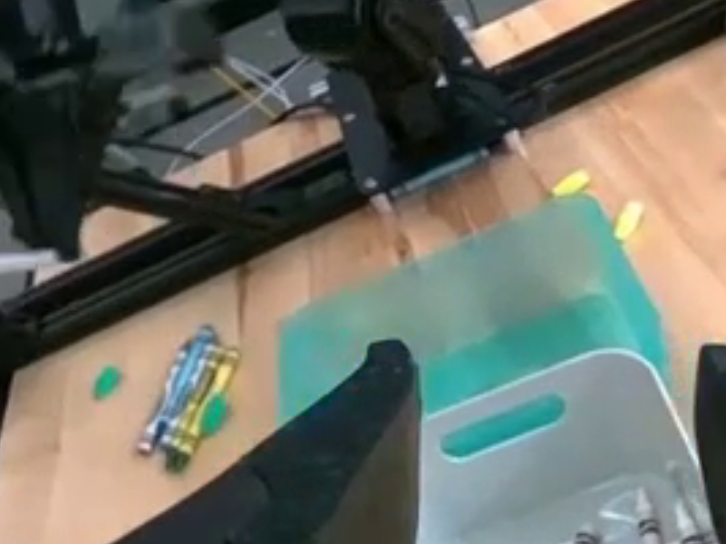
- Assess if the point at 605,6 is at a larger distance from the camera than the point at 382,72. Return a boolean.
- true
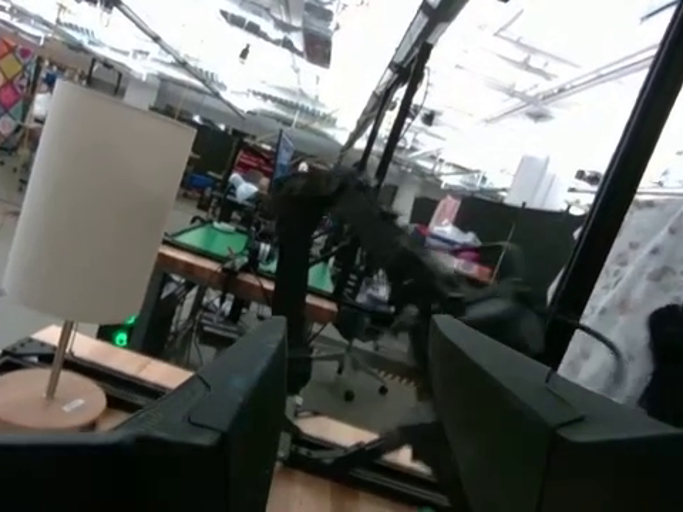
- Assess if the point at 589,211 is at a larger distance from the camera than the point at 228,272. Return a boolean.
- false
